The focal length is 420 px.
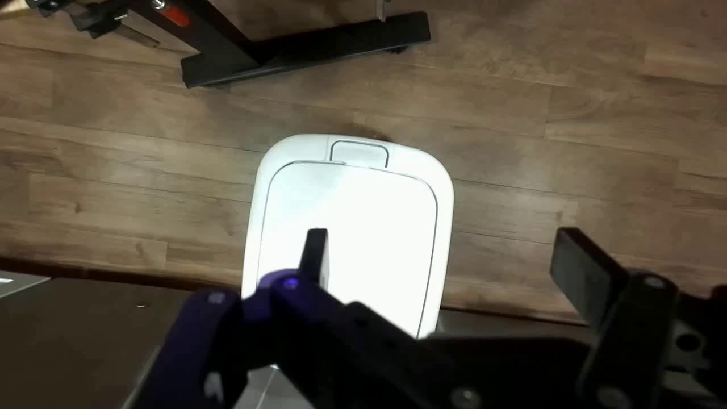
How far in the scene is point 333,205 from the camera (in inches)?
24.75

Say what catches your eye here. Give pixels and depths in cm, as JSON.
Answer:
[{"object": "lid", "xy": [363, 216], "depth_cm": 62.8}, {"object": "black table leg", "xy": [307, 48], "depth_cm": 111.2}]

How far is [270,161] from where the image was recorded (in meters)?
0.633

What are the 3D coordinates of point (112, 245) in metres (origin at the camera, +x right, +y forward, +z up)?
(-0.743, 1.233, -0.116)

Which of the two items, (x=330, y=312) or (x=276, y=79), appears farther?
(x=276, y=79)

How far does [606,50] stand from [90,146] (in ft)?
4.823

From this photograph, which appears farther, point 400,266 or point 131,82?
point 131,82

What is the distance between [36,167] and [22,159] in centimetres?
4.5

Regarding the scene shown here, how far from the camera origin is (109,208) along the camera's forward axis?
1.220 metres

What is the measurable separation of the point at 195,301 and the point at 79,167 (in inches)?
53.50

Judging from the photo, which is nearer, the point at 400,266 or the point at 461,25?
the point at 400,266

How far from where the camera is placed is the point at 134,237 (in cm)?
123.0

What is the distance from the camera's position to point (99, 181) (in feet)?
3.978

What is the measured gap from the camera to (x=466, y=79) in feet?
3.746

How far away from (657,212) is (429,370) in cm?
136.8

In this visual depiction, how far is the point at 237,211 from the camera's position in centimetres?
120.8

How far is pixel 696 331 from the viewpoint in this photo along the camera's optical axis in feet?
0.365

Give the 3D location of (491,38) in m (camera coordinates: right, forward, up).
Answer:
(0.345, 1.131, 0.453)
